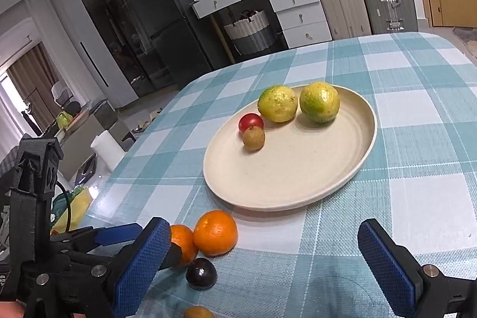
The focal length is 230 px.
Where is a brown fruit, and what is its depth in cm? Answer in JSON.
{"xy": [254, 137], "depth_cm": 28.1}
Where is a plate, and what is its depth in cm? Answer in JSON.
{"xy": [305, 159], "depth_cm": 25.5}
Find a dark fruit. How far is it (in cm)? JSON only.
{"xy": [201, 276], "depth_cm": 17.4}
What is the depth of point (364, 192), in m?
0.200
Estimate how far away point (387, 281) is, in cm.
7.5
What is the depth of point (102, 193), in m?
0.394
